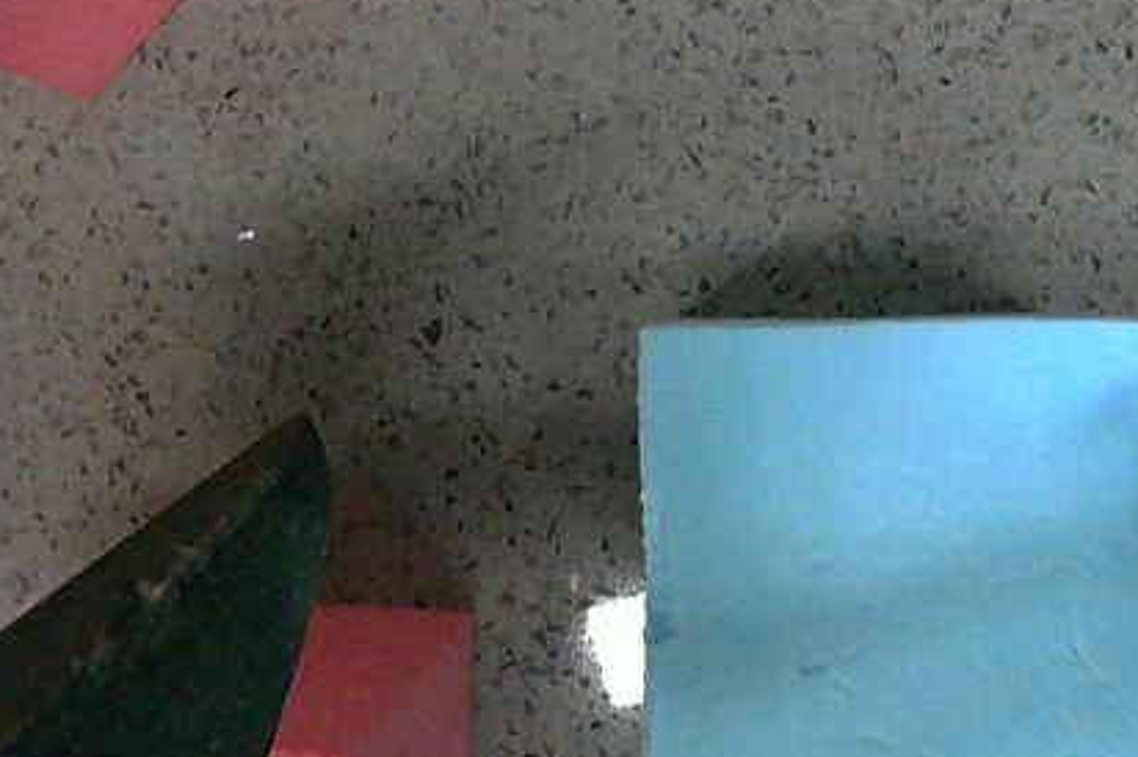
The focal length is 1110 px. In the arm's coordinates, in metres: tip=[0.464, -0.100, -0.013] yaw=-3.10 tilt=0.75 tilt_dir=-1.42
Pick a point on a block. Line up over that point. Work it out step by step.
Block: at (915, 592)
Going straight down, the gripper lands at: (787, 467)
Error right in the image ≈ 0.013 m
Error up in the image ≈ -0.013 m
Image right, in the arm's axes = (cos(yaw), sin(yaw)) = (cos(-3.10), sin(-3.10)) = (-0.999, -0.042)
Image up, in the arm's axes = (-sin(yaw), cos(yaw)) = (0.042, -0.999)
Move = error right × image right + error up × image up = 0.013 × (-0.999, -0.042) + (-0.013) × (0.042, -0.999) = (-0.014, 0.012) m
Target = tip + move = (0.464, -0.100) + (-0.014, 0.012) = (0.450, -0.088) m
Distance to move = √((-0.014)² + 0.012²) = 0.018 m
Lined up before moving (within 0.02 m)? 0.018 < 0.02, so yes
